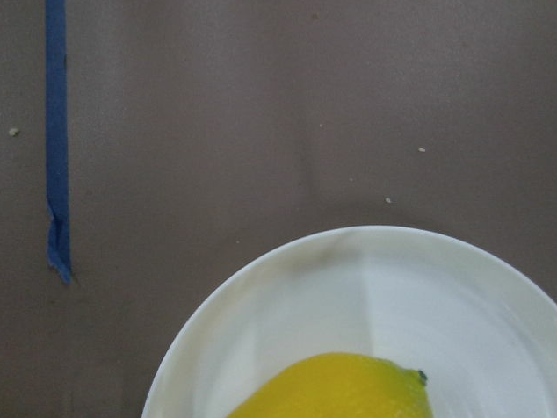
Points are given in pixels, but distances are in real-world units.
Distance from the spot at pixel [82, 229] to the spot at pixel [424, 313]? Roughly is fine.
153 millimetres

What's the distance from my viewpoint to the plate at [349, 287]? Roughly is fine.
173 millimetres

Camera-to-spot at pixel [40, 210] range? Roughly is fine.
181 millimetres

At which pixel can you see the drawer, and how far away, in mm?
no drawer visible

